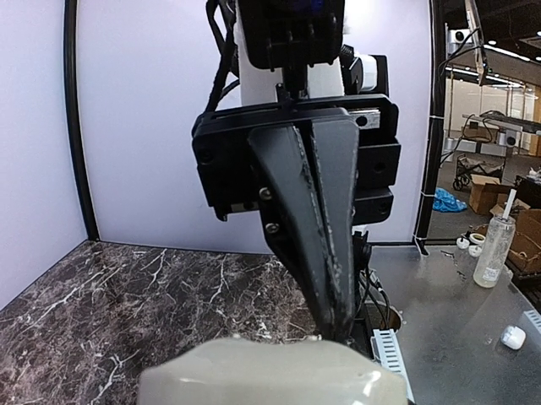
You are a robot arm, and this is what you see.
Estimate the camera's range to the point at (341,154). 10.3 cm from the camera.
Please compute the straight-line distance between the point at (269,23) and the point at (341,154). Approximately 5.4 cm.
how far away is the point at (269,23) from the camera in this shot It's about 8.7 cm away.
Is the point at (375,272) nearer to the point the photo was taken from than the point at (403,344)? Return a boolean. false
What depth would a depth sensor at the camera report for the point at (254,310)? Roughly 52.9 cm.
